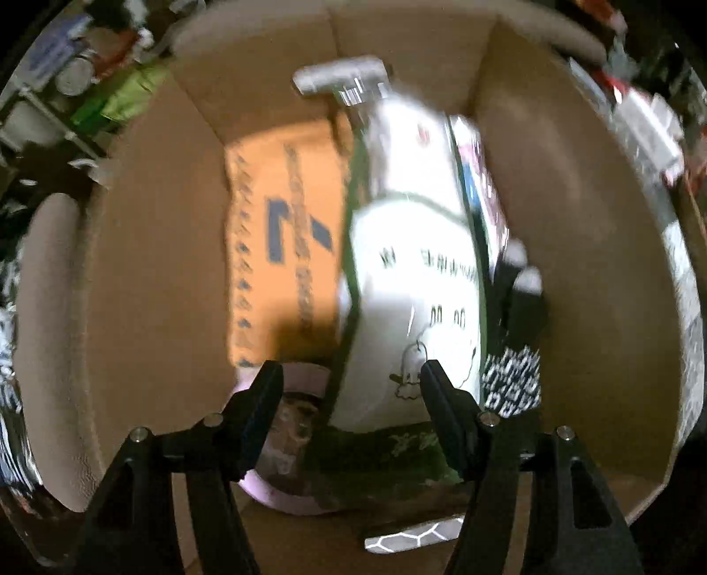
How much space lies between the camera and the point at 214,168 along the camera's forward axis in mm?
223

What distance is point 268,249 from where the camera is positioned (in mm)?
218

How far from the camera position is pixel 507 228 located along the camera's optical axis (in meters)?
0.199

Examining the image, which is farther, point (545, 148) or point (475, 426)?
point (545, 148)

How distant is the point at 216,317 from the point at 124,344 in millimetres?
102

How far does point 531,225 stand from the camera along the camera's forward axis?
169 millimetres

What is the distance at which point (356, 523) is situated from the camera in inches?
5.30

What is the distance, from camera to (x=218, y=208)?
23.0 cm

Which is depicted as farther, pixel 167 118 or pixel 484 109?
pixel 484 109

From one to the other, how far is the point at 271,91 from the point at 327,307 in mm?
187

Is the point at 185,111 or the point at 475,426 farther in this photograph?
the point at 185,111

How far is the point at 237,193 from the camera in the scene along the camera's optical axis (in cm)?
22.5

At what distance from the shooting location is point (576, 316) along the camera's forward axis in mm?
134

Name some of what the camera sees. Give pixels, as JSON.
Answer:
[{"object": "white bottle", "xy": [416, 266]}]

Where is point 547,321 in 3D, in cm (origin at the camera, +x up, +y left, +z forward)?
(-1.8, -14.6, 16.7)

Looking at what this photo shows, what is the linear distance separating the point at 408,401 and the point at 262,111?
0.806ft

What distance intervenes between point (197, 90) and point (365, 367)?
9.19 inches

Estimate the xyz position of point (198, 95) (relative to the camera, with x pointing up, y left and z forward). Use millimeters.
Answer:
(160, 123, 147)
